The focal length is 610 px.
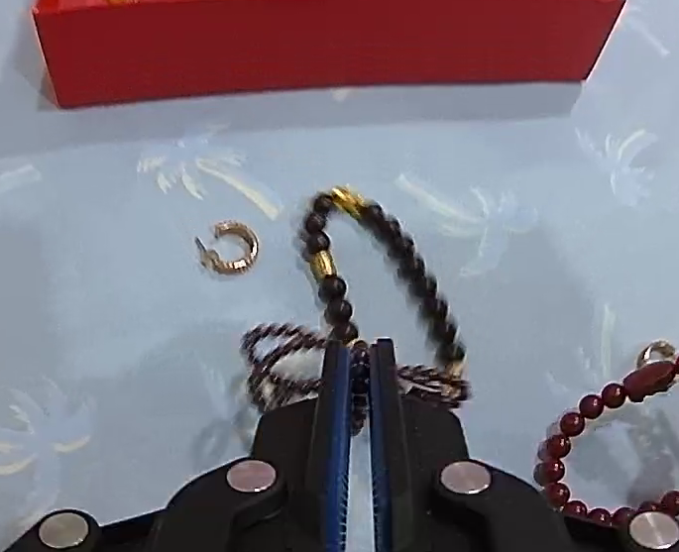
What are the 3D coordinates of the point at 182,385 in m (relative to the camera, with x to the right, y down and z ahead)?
(-0.046, 0.033, 0.176)

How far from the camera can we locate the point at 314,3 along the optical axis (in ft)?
0.661

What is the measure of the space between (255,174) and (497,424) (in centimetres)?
12.0

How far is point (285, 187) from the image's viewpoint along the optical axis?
216 millimetres

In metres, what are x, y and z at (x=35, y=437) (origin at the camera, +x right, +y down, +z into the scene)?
(-0.089, 0.050, 0.160)

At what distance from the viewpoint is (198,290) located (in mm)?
191

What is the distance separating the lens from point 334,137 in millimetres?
230

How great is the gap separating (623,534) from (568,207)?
17.7cm

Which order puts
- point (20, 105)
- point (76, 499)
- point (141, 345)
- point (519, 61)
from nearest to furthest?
1. point (76, 499)
2. point (141, 345)
3. point (20, 105)
4. point (519, 61)

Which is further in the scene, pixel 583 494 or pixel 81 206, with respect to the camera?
pixel 81 206

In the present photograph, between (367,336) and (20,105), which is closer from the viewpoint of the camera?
(367,336)

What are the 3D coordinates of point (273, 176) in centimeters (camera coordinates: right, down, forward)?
(-2.4, -3.6, 21.7)

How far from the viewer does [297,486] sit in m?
0.084

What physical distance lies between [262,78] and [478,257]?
4.27 inches

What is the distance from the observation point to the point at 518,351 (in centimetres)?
19.3

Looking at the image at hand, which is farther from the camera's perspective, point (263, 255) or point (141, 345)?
point (263, 255)

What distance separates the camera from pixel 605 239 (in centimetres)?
22.1

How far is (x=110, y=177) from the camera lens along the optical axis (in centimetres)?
20.9

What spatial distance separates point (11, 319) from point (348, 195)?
0.122m

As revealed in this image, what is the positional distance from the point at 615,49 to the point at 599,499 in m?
0.234

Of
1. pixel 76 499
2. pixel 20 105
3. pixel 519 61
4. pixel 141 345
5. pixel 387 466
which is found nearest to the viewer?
pixel 387 466

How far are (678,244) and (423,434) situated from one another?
7.22 inches

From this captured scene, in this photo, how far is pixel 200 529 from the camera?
0.233 ft
